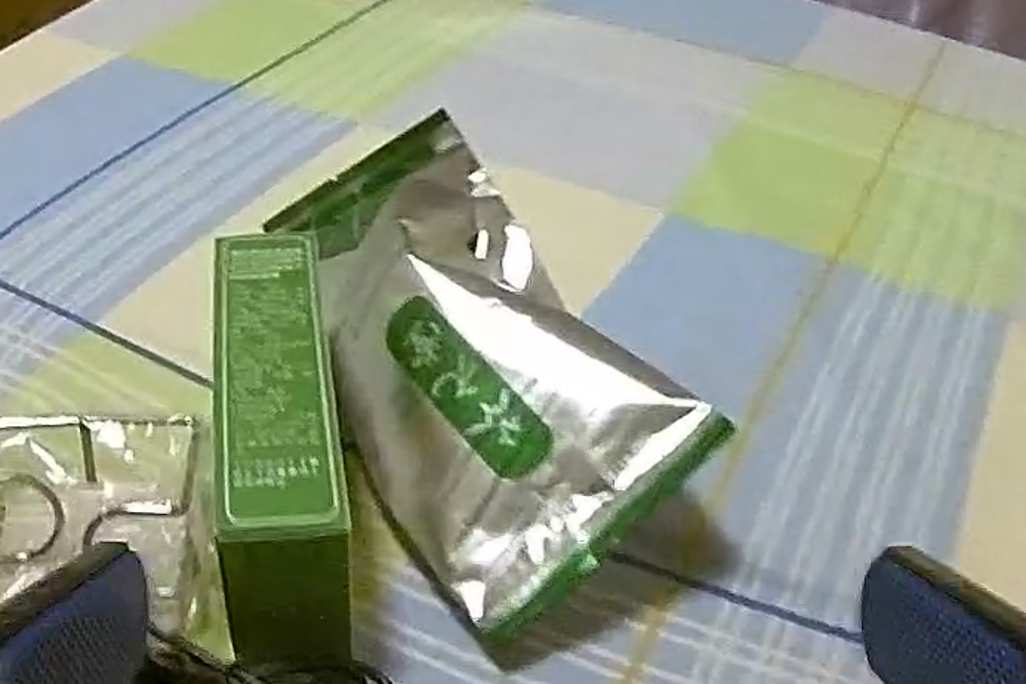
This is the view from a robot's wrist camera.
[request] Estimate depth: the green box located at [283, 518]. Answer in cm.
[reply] 24.2 cm.
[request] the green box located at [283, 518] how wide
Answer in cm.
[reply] 3.0 cm.
